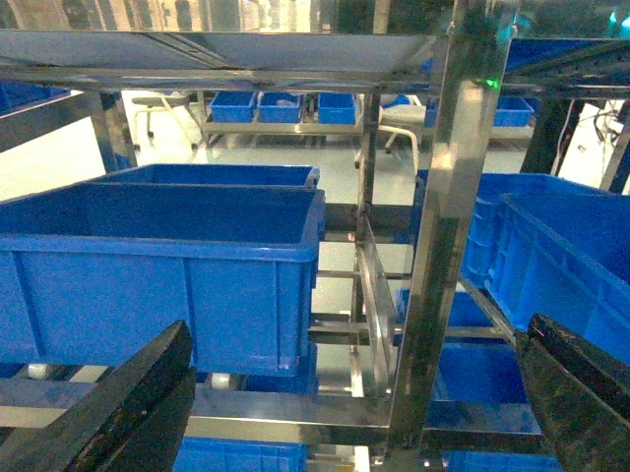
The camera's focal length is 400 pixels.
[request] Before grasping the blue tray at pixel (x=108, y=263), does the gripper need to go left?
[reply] Yes
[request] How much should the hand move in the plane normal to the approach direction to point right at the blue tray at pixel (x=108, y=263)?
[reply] Left by 24.4 cm; down by 17.2 cm
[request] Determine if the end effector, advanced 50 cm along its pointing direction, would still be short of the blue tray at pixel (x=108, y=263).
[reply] No
